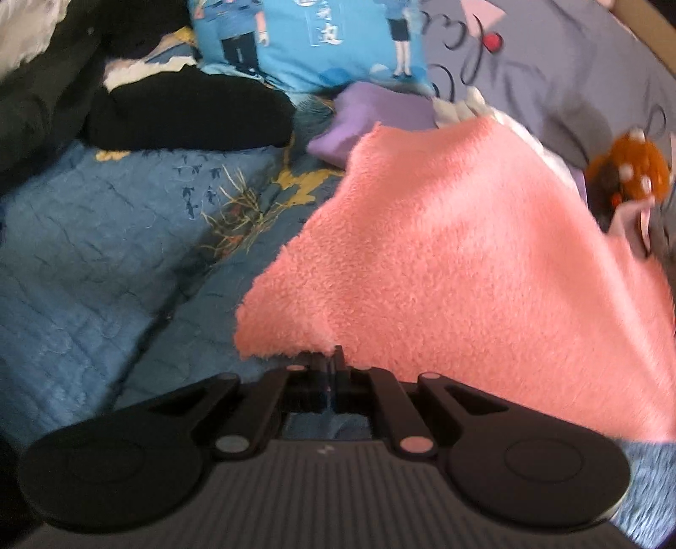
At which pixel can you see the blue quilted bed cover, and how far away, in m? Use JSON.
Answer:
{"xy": [85, 262], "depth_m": 0.202}

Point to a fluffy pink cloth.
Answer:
(456, 253)

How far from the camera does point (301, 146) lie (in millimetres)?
401

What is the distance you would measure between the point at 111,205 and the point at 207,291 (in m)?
0.13

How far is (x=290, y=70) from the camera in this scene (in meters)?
0.40

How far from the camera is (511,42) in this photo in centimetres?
40.6

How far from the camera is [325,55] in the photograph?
0.39 metres

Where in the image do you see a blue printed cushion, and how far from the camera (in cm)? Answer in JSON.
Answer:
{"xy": [312, 42], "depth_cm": 36.8}

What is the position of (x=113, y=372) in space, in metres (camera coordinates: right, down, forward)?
(-0.158, 0.073, 0.188)

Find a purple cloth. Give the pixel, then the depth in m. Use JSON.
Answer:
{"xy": [372, 118], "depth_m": 0.352}

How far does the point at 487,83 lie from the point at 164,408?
69.1cm

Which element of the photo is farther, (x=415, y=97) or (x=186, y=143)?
(x=415, y=97)

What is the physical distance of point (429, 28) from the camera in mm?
457

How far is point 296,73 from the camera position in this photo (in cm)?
40.6

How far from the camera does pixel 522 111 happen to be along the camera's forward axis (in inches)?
18.75

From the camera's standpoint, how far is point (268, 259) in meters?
0.24

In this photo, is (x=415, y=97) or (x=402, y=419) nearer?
(x=402, y=419)

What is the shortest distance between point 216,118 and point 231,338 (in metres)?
0.26

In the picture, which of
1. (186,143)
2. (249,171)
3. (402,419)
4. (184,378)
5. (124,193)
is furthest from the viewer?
(249,171)

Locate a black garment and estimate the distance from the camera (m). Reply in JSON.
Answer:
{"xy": [190, 113], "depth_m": 0.307}

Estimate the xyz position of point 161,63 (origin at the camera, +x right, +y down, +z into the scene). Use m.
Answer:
(-0.269, -0.350, 0.377)

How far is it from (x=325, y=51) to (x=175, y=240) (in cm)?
35.7
